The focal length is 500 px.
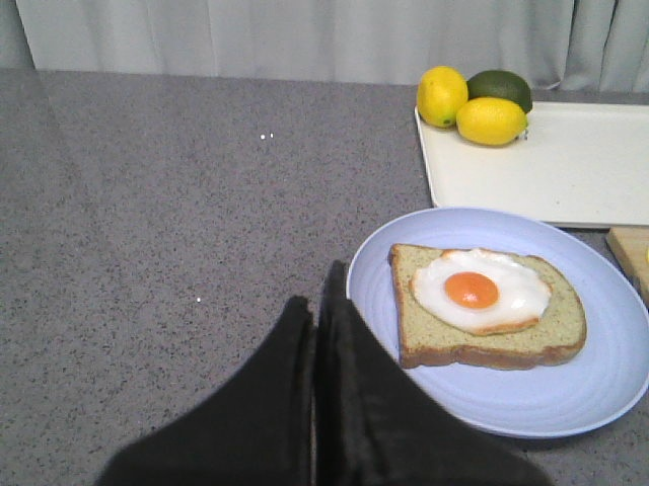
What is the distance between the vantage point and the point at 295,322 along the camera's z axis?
0.107 metres

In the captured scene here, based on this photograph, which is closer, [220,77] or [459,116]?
[459,116]

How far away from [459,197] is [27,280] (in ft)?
1.379

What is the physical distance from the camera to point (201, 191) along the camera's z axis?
1.770ft

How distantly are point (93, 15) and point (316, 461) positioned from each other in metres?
0.788

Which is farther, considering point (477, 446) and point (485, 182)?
point (485, 182)

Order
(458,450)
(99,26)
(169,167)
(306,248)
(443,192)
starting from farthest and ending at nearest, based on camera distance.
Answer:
(99,26) → (169,167) → (443,192) → (306,248) → (458,450)

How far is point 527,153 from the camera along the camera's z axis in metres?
0.604

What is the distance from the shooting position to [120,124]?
0.658m

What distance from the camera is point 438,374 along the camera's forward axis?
36.1 cm

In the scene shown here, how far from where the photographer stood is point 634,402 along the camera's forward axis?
0.318m

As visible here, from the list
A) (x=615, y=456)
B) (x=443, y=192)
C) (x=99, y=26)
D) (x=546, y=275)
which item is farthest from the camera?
(x=99, y=26)

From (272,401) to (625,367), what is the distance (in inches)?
14.47

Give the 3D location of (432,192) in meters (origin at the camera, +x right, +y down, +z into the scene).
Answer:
(0.112, -0.029, 0.521)

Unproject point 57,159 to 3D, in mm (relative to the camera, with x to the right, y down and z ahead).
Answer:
(-314, -72, 588)

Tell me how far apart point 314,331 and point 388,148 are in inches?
20.31

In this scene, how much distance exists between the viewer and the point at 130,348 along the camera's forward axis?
0.381 metres

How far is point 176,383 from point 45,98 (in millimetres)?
546

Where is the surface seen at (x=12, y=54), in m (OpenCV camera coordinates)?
(-0.483, -0.257, 0.774)

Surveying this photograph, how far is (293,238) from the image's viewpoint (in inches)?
18.97

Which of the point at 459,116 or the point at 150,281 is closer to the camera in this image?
the point at 150,281

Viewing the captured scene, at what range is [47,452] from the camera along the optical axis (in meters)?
0.318

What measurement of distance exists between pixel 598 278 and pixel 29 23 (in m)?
0.809
